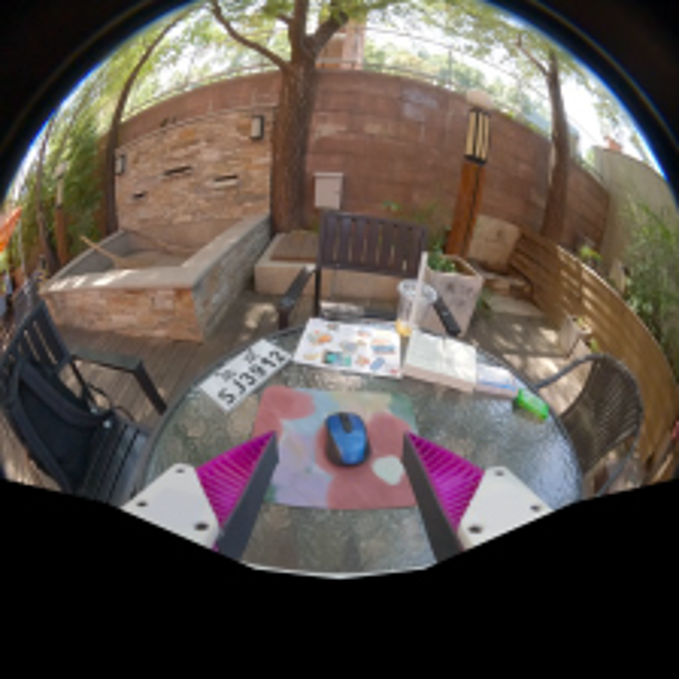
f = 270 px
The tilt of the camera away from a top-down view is 52 degrees.
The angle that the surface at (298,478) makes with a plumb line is 89 degrees.
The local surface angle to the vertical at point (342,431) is 75 degrees.
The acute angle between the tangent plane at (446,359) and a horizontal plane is 2 degrees.
